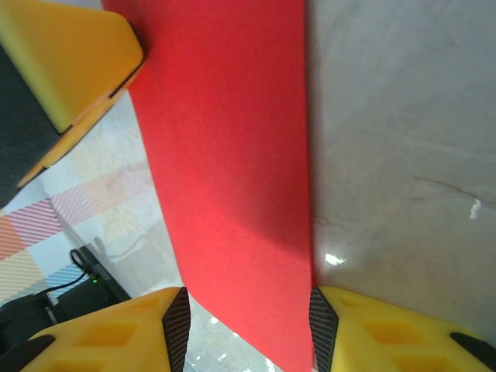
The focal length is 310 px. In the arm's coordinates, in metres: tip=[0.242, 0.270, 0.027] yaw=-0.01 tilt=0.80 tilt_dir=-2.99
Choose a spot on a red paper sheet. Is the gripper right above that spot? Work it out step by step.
Red paper sheet: pixel (218, 92)
Spot straight below the gripper: (285, 271)
Gap right in the picture ≈ -0.029 m
Gap up in the picture ≈ 0.055 m
Picture right, in the arm's axes = (cos(yaw), sin(yaw)) = (cos(-0.01), sin(-0.01)) = (1.000, -0.010)
Picture up, in the arm's axes = (-sin(yaw), cos(yaw)) = (0.010, 1.000)
Move = gap right × picture right + gap up × picture up = -0.029 × (1.000, -0.010) + 0.055 × (0.010, 1.000) = (-0.028, 0.055) m
New position = tip + move = (0.242, 0.270) + (-0.028, 0.055) = (0.214, 0.325) m
Length of the move = √((-0.028)² + 0.055²) = 0.062 m
Lined up (within 0.02 m)? 0.062 ≥ 0.02, so no
